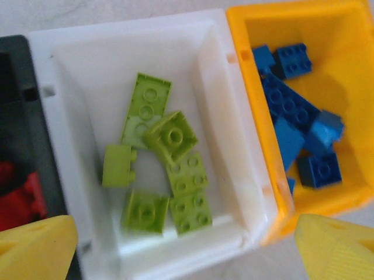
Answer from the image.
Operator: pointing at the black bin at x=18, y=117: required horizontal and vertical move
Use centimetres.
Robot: Left 13.9 cm, then up 0.7 cm.
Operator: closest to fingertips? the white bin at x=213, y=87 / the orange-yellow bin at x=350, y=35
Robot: The white bin.
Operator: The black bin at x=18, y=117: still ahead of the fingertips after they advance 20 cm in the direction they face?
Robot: Nope.
